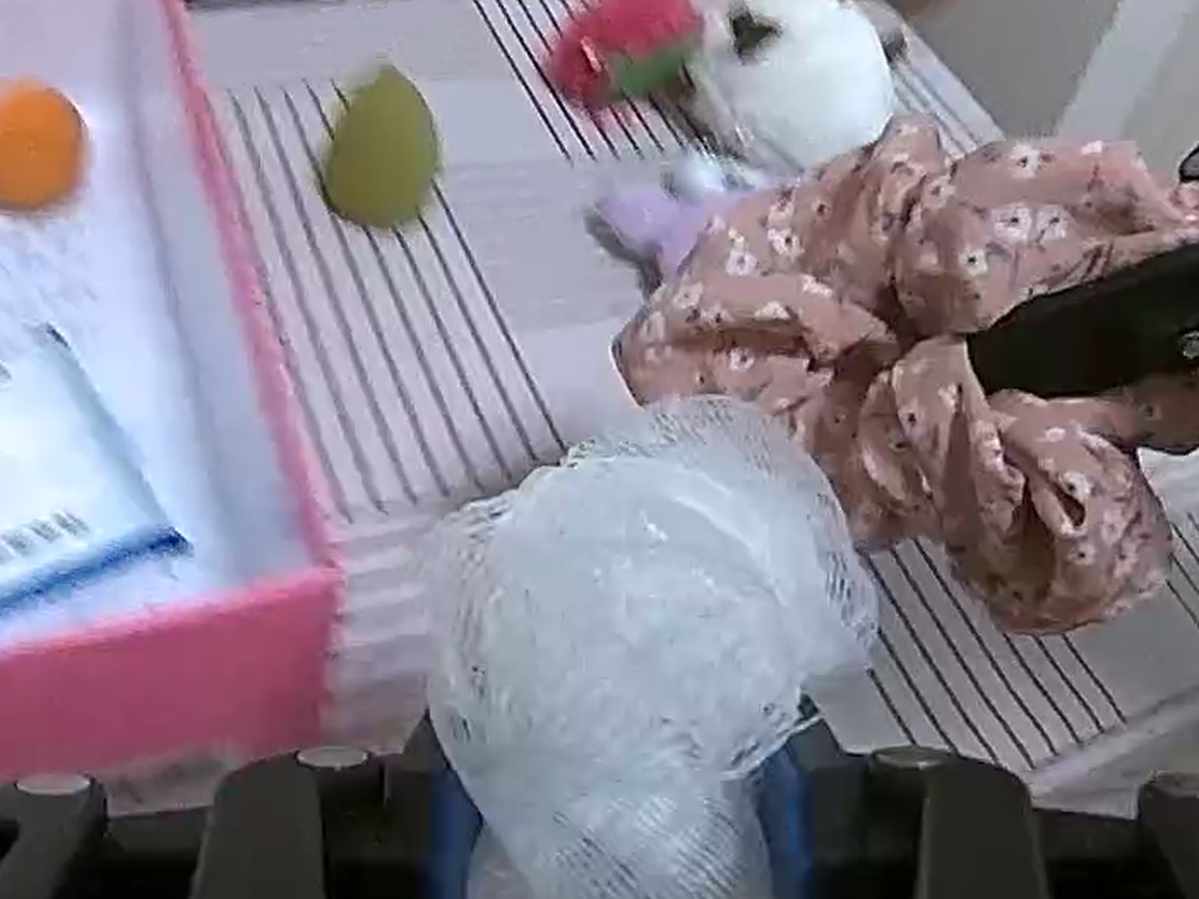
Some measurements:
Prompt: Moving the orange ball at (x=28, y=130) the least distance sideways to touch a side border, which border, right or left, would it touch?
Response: left

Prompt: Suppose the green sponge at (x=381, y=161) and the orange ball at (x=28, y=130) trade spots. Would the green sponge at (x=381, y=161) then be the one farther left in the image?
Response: yes

